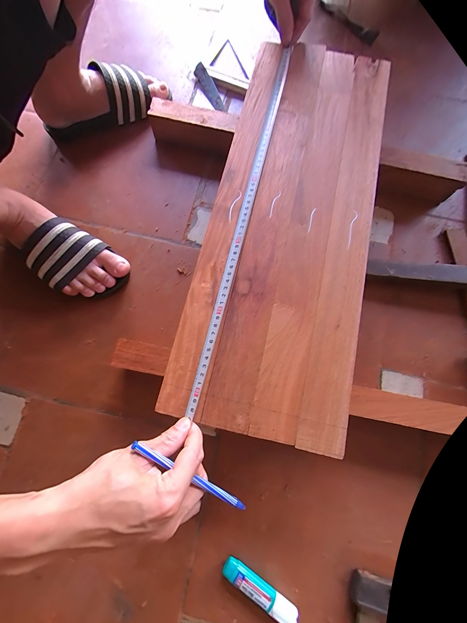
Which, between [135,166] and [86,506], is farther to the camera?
[135,166]

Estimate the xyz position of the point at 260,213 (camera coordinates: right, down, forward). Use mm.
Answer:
(38, -135, 330)

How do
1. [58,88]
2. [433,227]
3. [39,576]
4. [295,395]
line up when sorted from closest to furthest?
[295,395]
[39,576]
[58,88]
[433,227]

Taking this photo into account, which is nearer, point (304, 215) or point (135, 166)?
point (304, 215)

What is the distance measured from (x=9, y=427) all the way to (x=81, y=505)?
299mm

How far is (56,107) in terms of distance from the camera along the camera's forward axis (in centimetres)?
41.2

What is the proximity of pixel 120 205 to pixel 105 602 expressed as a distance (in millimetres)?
608

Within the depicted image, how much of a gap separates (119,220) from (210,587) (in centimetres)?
58.6

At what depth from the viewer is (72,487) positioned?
0.613 feet

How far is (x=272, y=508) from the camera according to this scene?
1.120 ft

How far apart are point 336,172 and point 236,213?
156mm

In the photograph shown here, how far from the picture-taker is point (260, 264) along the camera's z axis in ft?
1.026

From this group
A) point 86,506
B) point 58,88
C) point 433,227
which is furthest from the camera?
point 433,227

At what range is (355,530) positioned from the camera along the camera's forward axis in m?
0.334

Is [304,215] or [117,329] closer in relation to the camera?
[304,215]

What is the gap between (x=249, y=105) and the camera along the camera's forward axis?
0.369 meters

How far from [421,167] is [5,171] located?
76.4cm

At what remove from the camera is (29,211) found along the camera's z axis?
348mm

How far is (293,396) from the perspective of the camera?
10.98 inches

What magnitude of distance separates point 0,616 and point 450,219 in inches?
36.54

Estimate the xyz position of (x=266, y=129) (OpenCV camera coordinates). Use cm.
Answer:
(5.0, -27.0, 35.7)

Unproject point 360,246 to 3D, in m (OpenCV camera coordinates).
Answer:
(0.170, -0.087, 0.321)

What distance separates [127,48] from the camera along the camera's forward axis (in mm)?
544
